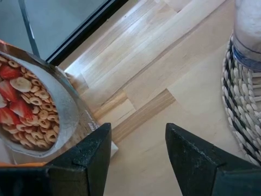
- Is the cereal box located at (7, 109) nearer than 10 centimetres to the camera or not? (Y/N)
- N.
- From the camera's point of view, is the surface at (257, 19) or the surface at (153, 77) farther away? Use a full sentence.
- Between the surface at (153, 77) and the surface at (257, 19), the one lying at greater depth is the surface at (153, 77).
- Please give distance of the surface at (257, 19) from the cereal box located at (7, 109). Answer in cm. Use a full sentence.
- The surface at (257, 19) and the cereal box located at (7, 109) are 23.9 centimetres apart.
